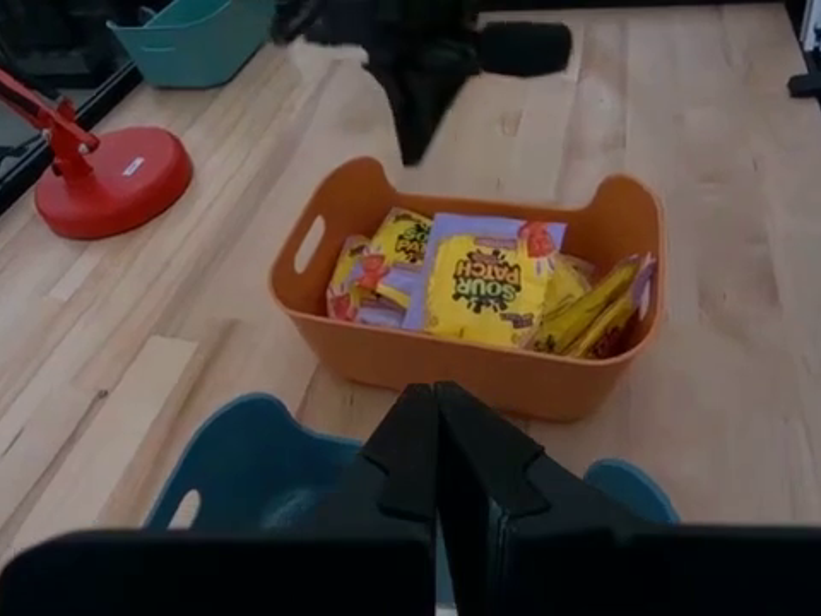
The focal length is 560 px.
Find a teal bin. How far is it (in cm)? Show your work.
Position in the image: (192, 45)
Opposite edges: (124, 44), (260, 44)
Size in pixels = 260 - 124 = 136 px
True size ≈ 15.9 cm
Distance = focal length × true size / size in pixels = 560 × 15.9 / 136 = 65.5 cm
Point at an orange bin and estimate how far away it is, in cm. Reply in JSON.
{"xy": [553, 387], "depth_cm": 27.9}
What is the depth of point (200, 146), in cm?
57.6
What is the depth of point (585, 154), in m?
0.47
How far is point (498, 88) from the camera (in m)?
0.56
